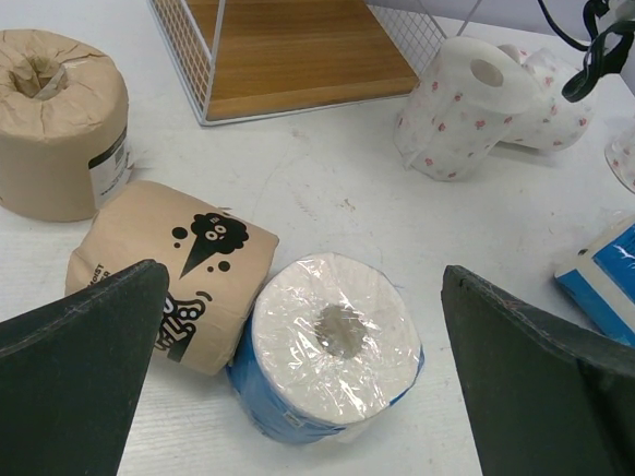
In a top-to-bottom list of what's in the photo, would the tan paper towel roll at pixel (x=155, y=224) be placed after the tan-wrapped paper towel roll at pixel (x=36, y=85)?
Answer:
yes
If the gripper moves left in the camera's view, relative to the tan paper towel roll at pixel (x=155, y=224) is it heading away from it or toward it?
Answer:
toward it
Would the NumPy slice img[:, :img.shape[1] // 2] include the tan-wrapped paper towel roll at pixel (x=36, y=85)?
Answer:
yes
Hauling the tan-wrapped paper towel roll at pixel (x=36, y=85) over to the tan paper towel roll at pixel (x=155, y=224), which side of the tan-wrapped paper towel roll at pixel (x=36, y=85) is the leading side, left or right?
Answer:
right
